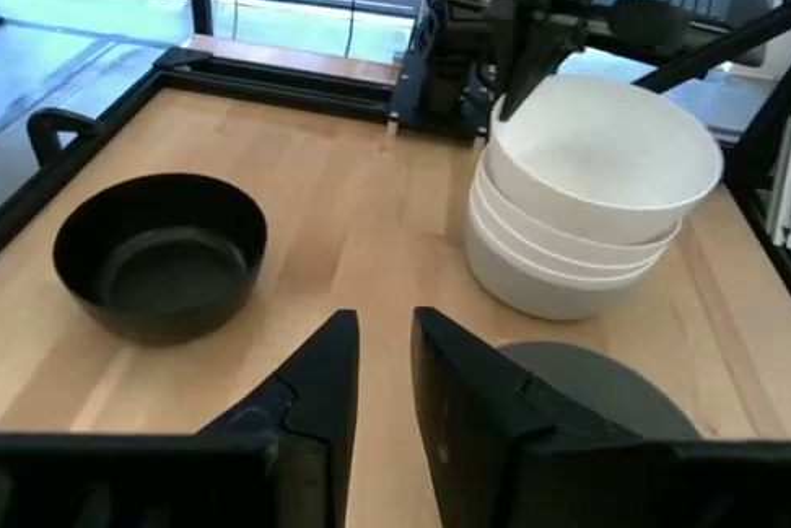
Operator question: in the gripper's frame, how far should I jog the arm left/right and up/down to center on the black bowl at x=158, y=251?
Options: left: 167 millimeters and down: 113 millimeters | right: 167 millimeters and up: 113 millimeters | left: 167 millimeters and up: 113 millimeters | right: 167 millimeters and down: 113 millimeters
left: 167 millimeters and down: 113 millimeters
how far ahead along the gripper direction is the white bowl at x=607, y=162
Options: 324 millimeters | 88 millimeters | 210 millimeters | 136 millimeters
324 millimeters
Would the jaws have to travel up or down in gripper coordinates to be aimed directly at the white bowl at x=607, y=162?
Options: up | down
down
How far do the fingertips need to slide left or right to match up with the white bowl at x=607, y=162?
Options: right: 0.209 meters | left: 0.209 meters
right: 0.209 meters
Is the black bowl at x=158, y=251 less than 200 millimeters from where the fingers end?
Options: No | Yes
No
